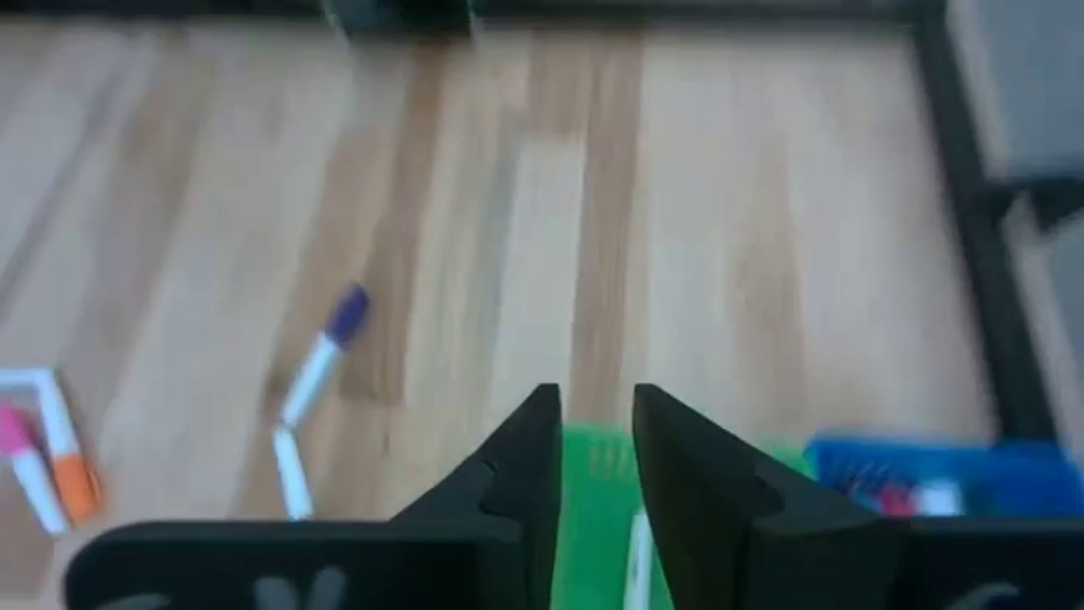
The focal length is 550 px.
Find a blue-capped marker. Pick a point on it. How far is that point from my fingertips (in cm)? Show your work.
Where the fingertips would meet: at (596, 401), depth ≈ 10.9 cm
Blue-capped marker: at (344, 322), depth ≈ 31.5 cm
Forward = object depth - fingertip depth = 31.5 - 10.9 = 20.6 cm
Right of the fingertips ≈ -12.5 cm
Down from the fingertips ≈ -1.0 cm
Distance = √(forward² + right² + down²) = √(20.6² + (-12.5)² + (-1.0)²) = 24.1 cm
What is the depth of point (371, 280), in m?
0.335
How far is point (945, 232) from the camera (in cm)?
33.0
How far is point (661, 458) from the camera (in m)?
0.086
